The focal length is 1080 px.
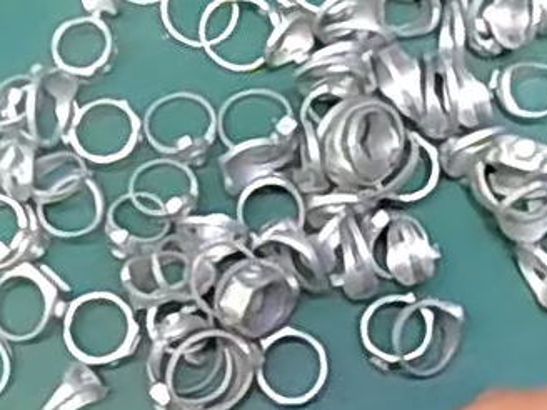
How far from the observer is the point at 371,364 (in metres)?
0.324

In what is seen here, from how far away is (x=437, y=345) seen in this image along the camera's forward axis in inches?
12.77

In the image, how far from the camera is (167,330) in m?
0.317

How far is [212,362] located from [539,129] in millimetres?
127

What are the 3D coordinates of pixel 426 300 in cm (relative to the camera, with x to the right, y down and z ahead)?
(4.5, 2.8, 32.1)

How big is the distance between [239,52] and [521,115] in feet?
0.304

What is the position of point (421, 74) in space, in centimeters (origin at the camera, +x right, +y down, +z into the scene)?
(4.7, -4.2, 34.4)

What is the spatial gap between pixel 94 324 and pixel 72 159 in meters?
0.052

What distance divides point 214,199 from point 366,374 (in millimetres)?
71

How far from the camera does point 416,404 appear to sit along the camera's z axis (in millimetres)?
323

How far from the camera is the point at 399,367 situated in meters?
0.322

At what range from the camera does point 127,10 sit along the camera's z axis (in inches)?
14.01

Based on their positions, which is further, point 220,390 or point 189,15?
point 189,15

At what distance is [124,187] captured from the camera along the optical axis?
0.343m

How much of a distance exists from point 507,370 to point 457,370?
0.049 feet

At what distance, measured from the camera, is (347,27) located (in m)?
0.344

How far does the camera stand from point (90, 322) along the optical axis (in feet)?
1.089

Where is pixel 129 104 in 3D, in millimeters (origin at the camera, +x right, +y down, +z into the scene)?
(-47, -33, 349)

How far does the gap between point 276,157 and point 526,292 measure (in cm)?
8.7
